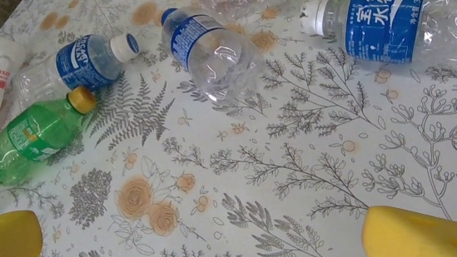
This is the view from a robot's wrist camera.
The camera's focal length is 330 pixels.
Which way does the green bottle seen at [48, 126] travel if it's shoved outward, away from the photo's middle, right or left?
left
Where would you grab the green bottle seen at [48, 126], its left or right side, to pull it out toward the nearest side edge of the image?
left
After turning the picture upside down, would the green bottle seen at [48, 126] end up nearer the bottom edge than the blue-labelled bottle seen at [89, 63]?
no
